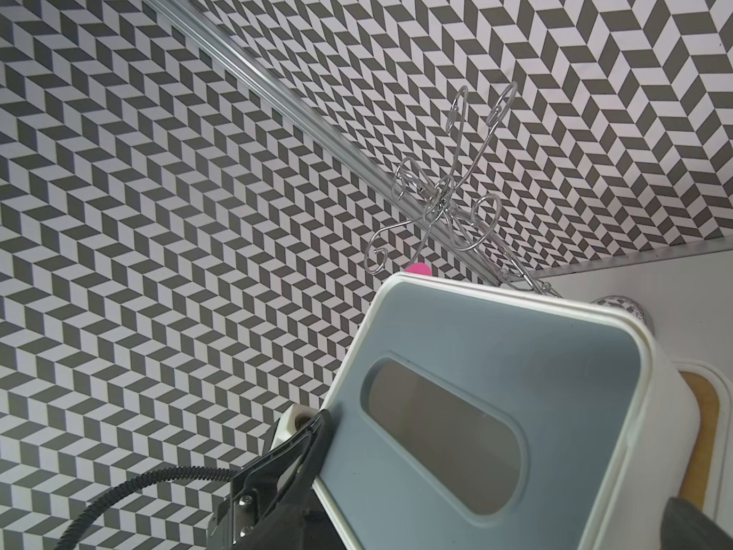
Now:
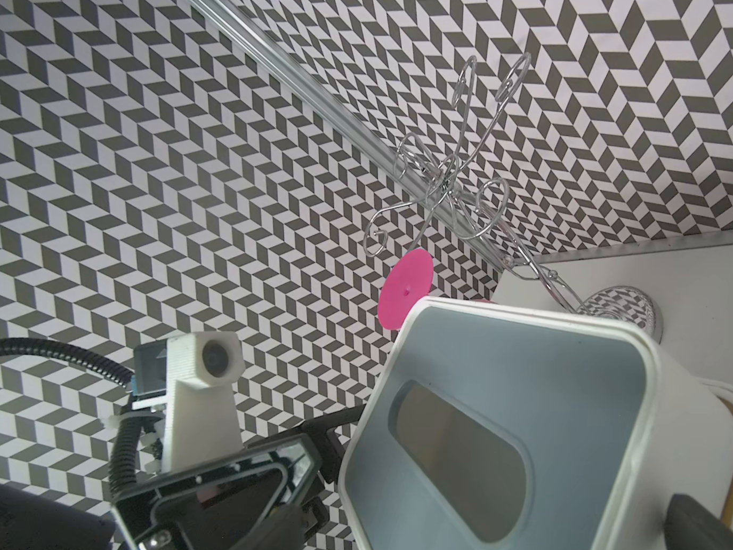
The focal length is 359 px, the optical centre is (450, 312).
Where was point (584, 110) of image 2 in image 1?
[569, 132]
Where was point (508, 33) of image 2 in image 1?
[496, 65]
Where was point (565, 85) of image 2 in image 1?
[550, 110]
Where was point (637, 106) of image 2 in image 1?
[618, 127]
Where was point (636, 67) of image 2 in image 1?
[615, 92]
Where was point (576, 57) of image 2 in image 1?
[559, 85]
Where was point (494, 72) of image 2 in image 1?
[484, 100]
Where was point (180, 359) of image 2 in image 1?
moved
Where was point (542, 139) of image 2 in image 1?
[531, 160]
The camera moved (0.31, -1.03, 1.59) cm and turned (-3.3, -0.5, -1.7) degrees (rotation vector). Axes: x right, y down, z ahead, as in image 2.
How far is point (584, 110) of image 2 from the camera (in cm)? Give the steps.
Match in image 1: (569, 132)
Lens distortion: small, but non-square pixels can throw off triangulation
Depth by eye ≈ 41.9 cm
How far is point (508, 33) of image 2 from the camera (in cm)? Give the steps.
Match in image 1: (496, 65)
Lens distortion: small, but non-square pixels can throw off triangulation
Depth by eye ≈ 38.4 cm
